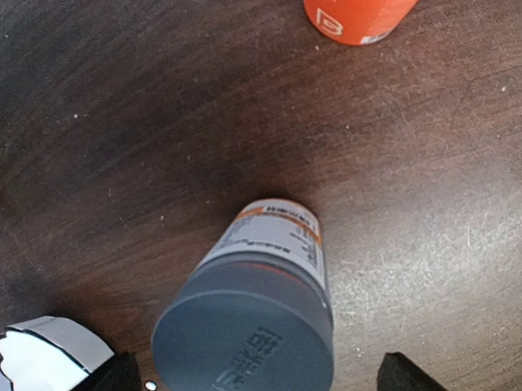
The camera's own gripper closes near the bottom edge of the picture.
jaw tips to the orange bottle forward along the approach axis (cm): 5.7
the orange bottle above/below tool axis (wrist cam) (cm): up 11.3
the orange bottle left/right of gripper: right
